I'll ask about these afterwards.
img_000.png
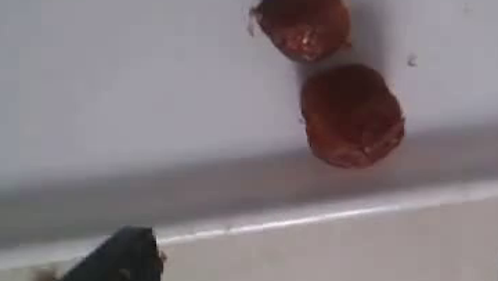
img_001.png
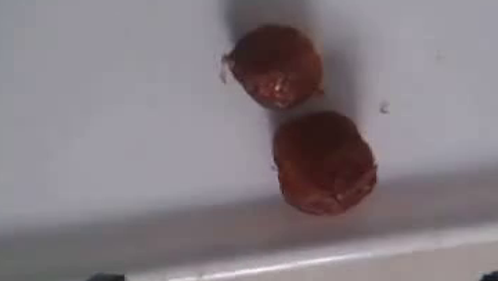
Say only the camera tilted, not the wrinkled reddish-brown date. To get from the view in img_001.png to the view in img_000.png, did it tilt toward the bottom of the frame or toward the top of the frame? Toward the bottom of the frame.
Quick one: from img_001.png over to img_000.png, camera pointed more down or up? Down.
